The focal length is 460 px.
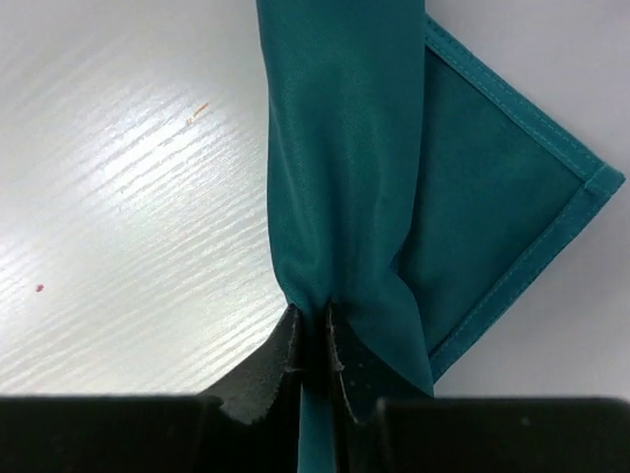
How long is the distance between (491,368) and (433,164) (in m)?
0.078

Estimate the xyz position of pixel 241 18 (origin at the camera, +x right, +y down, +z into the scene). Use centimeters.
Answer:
(-2.5, -7.4, 15.6)

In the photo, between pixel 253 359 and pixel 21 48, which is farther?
pixel 21 48

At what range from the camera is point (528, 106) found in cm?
14.9

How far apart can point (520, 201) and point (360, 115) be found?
63 mm

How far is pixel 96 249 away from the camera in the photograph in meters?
0.175

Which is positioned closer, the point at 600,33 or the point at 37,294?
the point at 600,33

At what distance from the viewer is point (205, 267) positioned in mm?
171

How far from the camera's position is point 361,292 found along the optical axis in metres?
0.147

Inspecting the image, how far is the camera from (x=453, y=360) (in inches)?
6.46

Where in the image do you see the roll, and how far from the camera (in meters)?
(345, 149), 0.142 meters

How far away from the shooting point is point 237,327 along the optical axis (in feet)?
0.569

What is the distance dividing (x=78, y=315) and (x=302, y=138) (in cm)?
11.7

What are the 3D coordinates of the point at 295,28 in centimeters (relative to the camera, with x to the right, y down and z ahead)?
(-0.6, -6.2, 13.8)

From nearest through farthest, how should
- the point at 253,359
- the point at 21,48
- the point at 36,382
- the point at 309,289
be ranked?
the point at 253,359, the point at 309,289, the point at 21,48, the point at 36,382

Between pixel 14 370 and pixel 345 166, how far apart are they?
16.2 cm

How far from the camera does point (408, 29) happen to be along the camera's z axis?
0.463 ft

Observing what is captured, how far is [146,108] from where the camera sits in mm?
164
